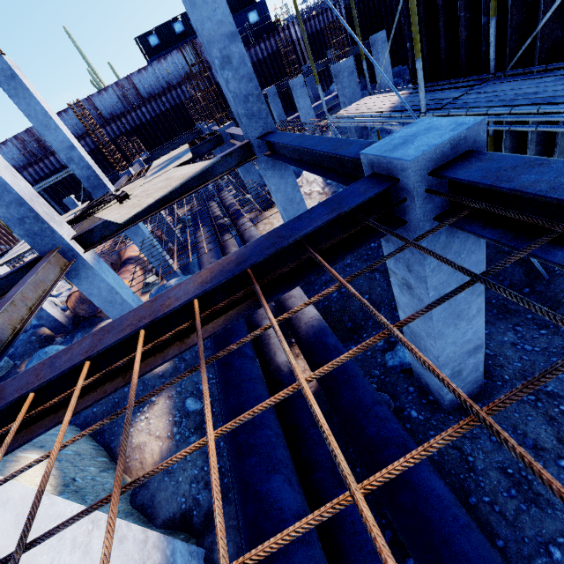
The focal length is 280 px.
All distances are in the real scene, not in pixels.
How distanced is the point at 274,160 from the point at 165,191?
8.18ft

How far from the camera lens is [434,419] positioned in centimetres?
379

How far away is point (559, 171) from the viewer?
1.40 metres

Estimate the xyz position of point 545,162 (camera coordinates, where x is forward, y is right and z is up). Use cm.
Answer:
(150, 140, 63)

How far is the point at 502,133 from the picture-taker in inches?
232

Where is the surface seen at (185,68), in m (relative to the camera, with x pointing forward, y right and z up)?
(26.20, -8.97, 19.86)

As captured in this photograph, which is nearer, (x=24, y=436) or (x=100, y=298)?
(x=24, y=436)

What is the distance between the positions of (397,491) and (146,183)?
8330 millimetres

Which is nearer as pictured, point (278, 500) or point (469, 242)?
point (469, 242)

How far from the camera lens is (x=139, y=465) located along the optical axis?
6.40 meters

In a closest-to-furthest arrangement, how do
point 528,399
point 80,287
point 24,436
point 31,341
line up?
1. point 24,436
2. point 528,399
3. point 80,287
4. point 31,341

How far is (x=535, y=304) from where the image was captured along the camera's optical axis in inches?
41.8

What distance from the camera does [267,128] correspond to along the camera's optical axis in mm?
6039

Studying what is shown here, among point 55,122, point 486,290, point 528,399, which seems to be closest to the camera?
point 528,399

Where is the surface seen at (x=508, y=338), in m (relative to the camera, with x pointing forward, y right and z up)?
(4.25, 3.42, -0.86)

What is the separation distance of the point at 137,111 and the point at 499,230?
30600 millimetres

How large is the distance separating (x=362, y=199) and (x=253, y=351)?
3282 mm

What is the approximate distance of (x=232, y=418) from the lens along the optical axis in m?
3.50

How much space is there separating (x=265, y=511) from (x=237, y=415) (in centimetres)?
108

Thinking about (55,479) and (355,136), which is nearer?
(55,479)

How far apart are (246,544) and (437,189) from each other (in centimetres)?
339

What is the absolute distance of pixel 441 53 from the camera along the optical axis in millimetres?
6012

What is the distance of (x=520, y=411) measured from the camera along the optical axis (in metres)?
3.50
